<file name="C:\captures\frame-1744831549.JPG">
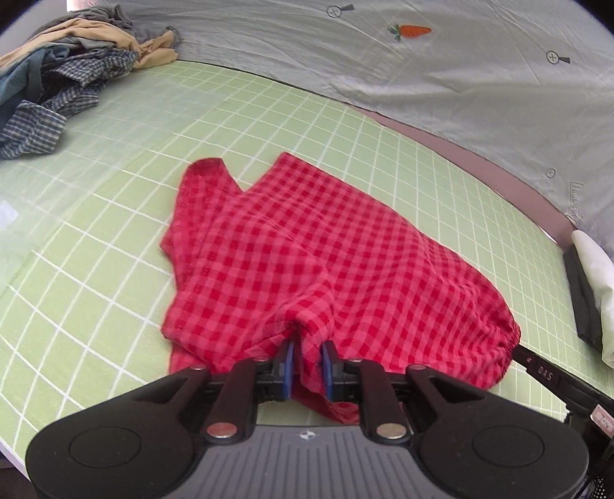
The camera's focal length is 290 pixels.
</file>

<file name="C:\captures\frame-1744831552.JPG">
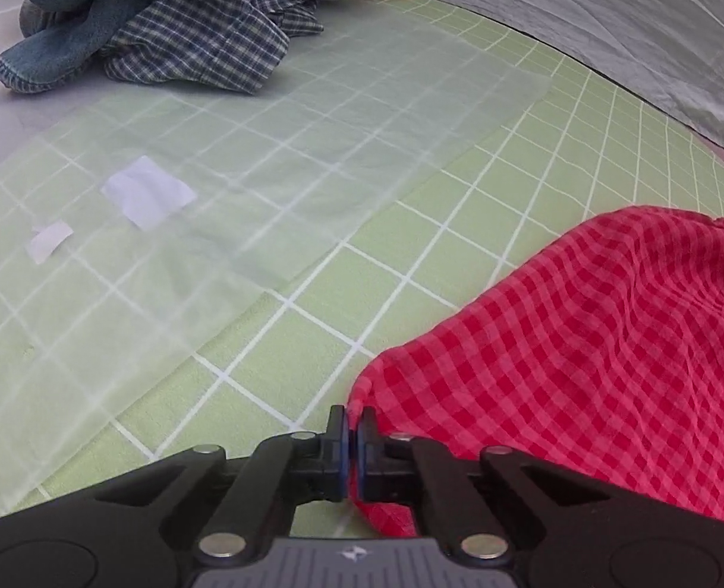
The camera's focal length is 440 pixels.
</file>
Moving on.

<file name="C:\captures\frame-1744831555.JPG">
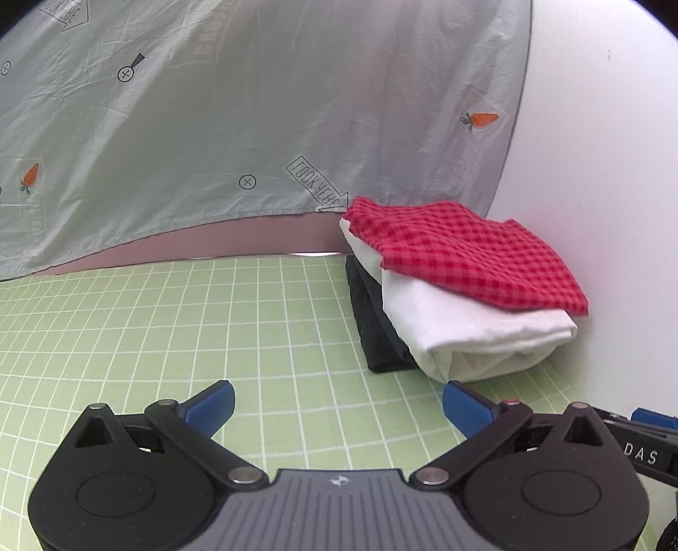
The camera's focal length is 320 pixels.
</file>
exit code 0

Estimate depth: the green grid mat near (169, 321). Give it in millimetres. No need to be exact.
383
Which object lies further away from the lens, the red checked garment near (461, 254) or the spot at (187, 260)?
spot at (187, 260)
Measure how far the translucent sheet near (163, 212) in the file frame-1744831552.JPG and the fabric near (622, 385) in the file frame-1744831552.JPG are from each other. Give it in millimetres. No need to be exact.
263
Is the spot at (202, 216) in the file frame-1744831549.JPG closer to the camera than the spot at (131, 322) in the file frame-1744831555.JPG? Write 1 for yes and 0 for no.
1
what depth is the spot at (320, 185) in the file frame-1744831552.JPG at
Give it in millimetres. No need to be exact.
254
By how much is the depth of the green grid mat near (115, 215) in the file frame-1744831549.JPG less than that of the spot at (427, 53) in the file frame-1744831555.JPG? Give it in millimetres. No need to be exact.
126
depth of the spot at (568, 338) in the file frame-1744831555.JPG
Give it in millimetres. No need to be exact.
260
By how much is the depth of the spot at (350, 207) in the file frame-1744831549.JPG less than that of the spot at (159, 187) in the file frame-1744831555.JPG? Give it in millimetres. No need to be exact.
137
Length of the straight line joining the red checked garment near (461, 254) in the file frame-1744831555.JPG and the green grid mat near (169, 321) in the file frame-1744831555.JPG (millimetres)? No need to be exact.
369
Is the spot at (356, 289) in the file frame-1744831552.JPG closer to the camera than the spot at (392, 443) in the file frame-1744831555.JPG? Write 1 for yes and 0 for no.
1
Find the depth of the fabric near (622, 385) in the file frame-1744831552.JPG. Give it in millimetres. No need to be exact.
198
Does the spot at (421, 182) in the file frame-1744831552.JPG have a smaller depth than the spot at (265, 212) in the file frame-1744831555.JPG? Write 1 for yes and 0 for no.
1
